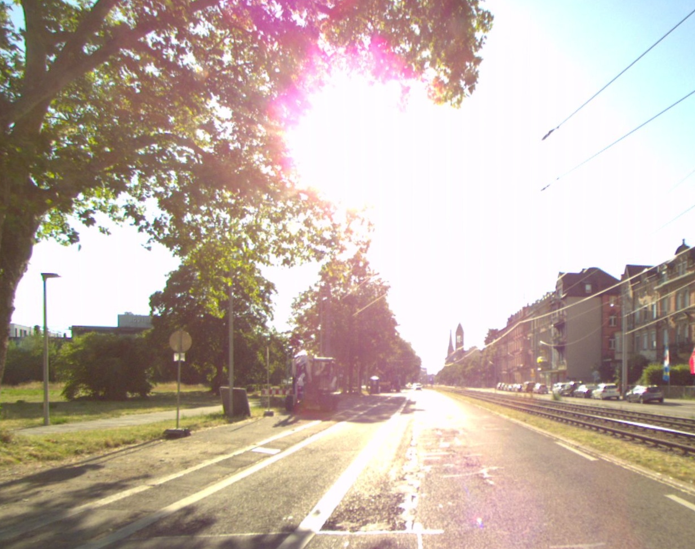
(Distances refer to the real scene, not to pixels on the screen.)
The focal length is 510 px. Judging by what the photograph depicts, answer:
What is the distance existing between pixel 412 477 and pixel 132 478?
16.2ft

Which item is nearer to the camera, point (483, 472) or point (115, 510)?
point (115, 510)

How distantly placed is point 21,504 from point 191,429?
9145mm

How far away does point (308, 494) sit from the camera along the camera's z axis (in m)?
7.66

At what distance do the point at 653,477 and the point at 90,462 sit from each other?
10.7 meters

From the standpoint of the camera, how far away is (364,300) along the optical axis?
52.8 m

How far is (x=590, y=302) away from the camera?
75.1 m

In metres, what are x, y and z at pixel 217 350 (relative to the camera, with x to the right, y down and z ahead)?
(-11.91, 7.49, 51.24)

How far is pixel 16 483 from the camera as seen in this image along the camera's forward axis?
28.5 feet

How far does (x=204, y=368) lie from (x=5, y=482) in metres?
43.1

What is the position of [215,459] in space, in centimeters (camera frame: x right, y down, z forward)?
(-285, 407, 1133)

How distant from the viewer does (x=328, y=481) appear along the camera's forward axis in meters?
8.52

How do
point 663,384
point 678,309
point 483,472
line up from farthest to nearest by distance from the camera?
point 678,309 → point 663,384 → point 483,472

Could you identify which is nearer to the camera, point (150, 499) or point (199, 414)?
point (150, 499)

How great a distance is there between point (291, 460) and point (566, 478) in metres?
6.30

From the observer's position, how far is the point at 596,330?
74184 mm

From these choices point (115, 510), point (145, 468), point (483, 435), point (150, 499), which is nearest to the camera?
point (115, 510)

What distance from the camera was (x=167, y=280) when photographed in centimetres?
5620

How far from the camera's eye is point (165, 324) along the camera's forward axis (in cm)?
5455

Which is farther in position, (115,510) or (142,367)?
(142,367)

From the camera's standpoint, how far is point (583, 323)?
245 ft

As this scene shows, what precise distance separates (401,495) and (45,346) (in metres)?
14.1

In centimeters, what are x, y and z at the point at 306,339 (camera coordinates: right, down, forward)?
(-388, 690, 5473)
